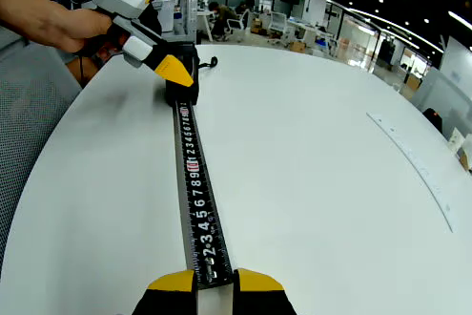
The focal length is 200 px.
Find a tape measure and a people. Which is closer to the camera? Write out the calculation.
Tape measure: pixel (204, 238), depth ≈ 12.9 cm
People: pixel (223, 13), depth ≈ 285.3 cm
Depths: 12.9 < 285.3
Closer to the camera: tape measure
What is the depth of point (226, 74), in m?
0.357
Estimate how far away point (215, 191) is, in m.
0.171
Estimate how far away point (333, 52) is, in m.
3.599
